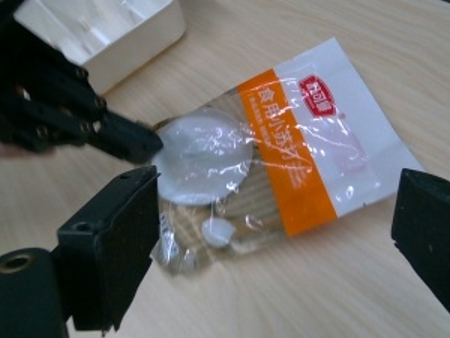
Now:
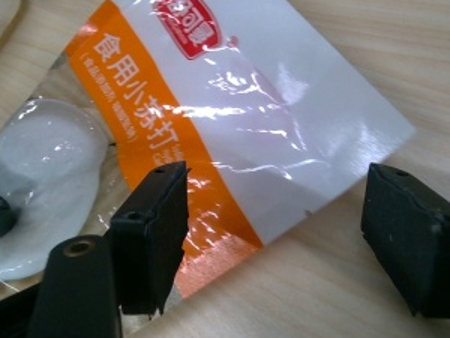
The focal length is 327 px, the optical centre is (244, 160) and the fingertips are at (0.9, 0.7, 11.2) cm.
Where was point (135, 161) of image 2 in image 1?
[272, 162]
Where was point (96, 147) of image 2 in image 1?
[245, 146]
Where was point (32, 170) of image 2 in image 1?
[201, 145]
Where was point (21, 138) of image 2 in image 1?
[196, 126]
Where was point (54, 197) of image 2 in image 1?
[216, 165]
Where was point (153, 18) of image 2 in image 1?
[296, 89]
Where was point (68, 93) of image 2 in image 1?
[234, 112]
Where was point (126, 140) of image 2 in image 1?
[266, 148]
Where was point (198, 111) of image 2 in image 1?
[315, 147]
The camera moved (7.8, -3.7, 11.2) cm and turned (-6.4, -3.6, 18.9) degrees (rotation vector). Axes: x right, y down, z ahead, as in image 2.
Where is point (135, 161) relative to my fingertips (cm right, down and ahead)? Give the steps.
Same point in image 1: (272, 162)
Lens distortion: small
Corrected for the turn = (272, 162) rotated by (6.4, 3.6, -18.9) degrees = (286, 113)
Parallax in x = 286 − 135 = 151 px
Pixels from centre = 286 − 244 = 42 px
Depth = (focal length × move right − pixels from centre × move ahead) / parallax = (327 × 7.8 − 42 × 11.2) / 151 = (2550.6 − 470.4) / 151 = 2080.2 / 151 = 13.8 cm
Right of the camera = (x − centre x) × depth / focal length = (135 − 244) × 13.8 / 327 = -4.6 cm
Down from the camera = (y − centre y) × depth / focal length = (161 − 160) × 13.8 / 327 = 0.0 cm
From the fingertips = (right, down, depth) − fingertips = (-4.6, 0.0, 13.8) − (0.9, 0.7, 11.2) = (-5.5, -0.7, 2.6) cm
If I closed now, would that point be between the fingertips? no
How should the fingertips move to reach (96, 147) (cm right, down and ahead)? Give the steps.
Same point in image 1: (245, 146)
Lens distortion: small
Corrected for the turn = (245, 146) rotated by (6.4, 3.6, -18.9) degrees = (255, 107)
Parallax in x = 255 − 96 = 159 px
Pixels from centre = 255 − 244 = 11 px
Depth = (focal length × move right − pixels from centre × move ahead) / parallax = (327 × 7.8 − 11 × 11.2) / 159 = (2550.6 − 123.2) / 159 = 2427.4 / 159 = 15.3 cm
Right of the camera = (x − centre x) × depth / focal length = (96 − 244) × 15.3 / 327 = -6.9 cm
Down from the camera = (y − centre y) × depth / focal length = (147 − 160) × 15.3 / 327 = -0.6 cm
From the fingertips = (right, down, depth) − fingertips = (-6.9, -0.6, 15.3) − (0.9, 0.7, 11.2) = (-7.8, -1.3, 4.1) cm
If I closed now, would that point be between the fingertips? no
